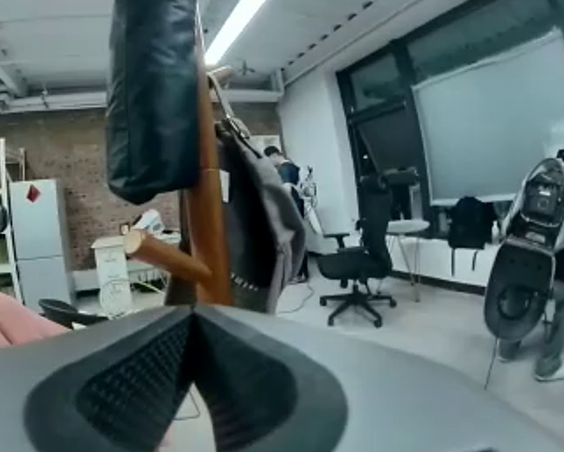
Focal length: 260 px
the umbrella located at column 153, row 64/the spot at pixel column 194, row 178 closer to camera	the umbrella located at column 153, row 64
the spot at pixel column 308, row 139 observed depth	326cm
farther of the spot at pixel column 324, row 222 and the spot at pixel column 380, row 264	the spot at pixel column 324, row 222
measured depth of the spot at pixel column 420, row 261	263cm
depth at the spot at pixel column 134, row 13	12cm
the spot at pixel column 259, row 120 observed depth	338cm
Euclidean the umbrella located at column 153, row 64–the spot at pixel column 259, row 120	351cm
